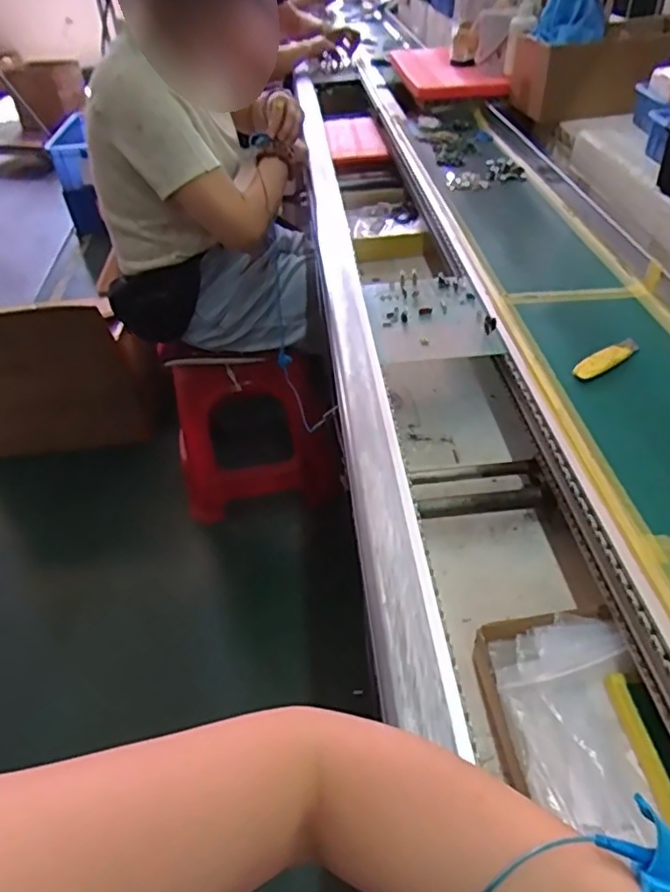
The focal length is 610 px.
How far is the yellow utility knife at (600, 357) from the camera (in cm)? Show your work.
Opposite edges: (574, 377), (635, 343)
Real size across the view ≈ 7.5 cm
Size in pixels = sqrt((635 - 574)^2 + (377 - 343)^2) = 70 px
Depth = focal length * real size / size in pixels = 610 * 7.5 / 70 = 65.4 cm
